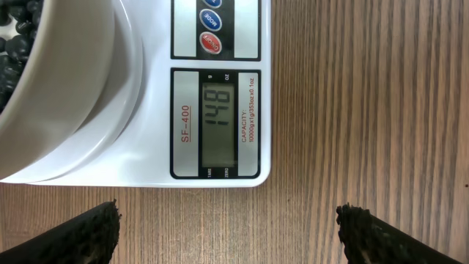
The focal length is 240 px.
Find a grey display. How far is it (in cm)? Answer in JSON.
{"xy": [217, 92], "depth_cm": 14.7}
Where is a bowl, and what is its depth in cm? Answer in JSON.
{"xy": [61, 84], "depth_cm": 7.7}
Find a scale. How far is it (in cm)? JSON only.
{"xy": [174, 131], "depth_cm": 14.5}
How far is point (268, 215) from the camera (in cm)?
16.6
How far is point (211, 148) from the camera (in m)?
0.15
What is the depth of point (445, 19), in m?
0.16
